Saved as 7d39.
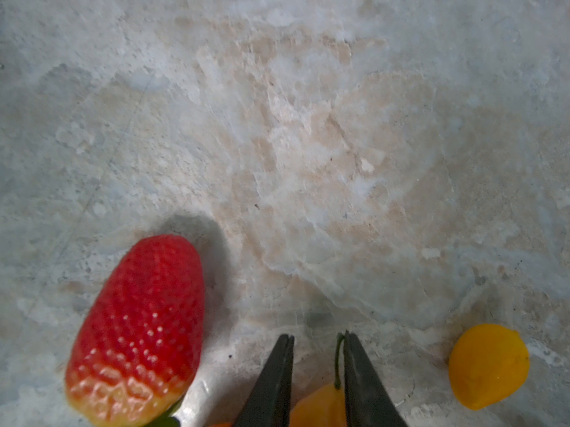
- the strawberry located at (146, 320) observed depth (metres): 0.09
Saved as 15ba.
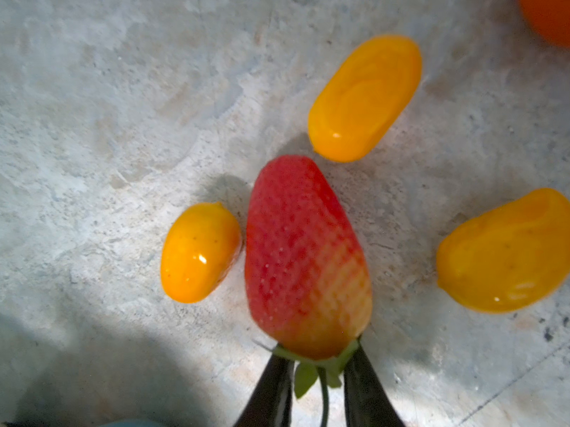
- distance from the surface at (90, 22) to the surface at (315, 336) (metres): 0.14
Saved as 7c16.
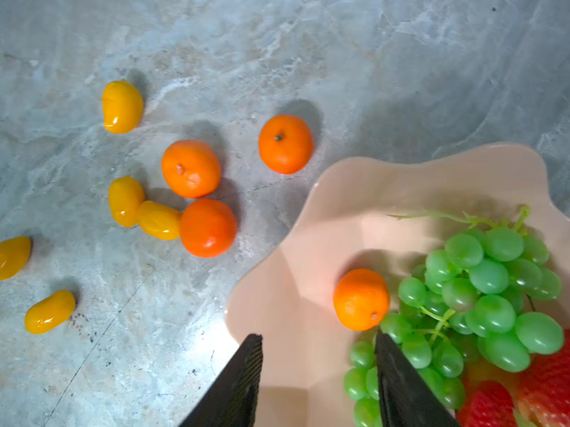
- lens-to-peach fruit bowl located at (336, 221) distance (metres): 0.16
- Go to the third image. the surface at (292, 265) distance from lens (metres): 0.16
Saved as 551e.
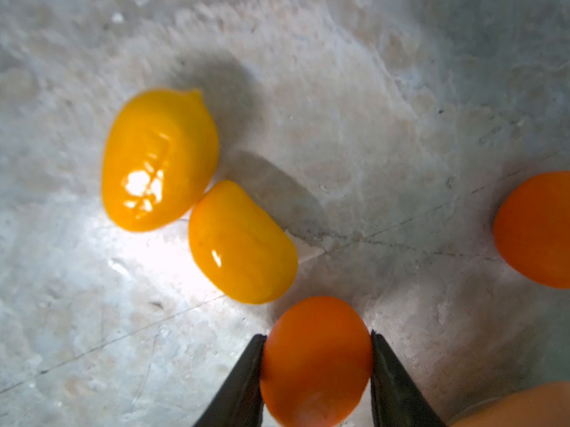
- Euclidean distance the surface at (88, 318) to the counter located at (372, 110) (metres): 0.12
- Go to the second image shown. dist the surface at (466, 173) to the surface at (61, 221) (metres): 0.17
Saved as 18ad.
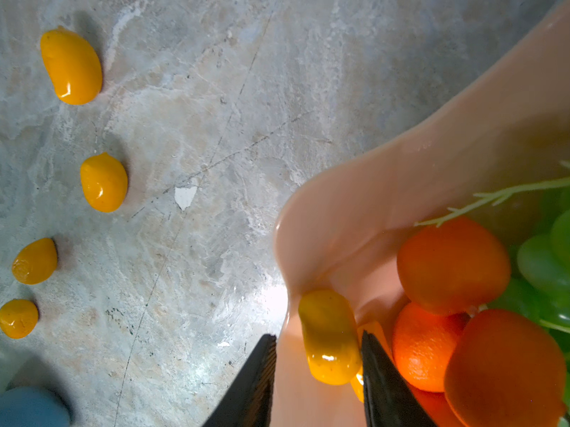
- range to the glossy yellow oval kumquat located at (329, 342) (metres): 0.09
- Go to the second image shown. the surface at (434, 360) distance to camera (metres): 0.09
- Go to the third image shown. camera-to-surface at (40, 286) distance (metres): 0.25
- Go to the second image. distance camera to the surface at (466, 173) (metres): 0.07
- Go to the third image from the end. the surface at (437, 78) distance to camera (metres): 0.18
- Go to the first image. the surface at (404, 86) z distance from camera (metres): 0.12
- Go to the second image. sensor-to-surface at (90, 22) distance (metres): 0.11
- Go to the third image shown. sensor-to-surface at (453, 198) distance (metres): 0.14
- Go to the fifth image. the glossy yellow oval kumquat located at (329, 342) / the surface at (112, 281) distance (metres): 0.21
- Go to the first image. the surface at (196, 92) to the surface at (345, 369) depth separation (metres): 0.03
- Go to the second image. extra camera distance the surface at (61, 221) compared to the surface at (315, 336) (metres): 0.06
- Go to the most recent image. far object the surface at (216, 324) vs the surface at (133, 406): surface at (133, 406)
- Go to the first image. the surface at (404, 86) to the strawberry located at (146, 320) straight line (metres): 0.15
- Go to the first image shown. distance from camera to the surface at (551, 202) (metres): 0.12
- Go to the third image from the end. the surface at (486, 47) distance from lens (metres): 0.17
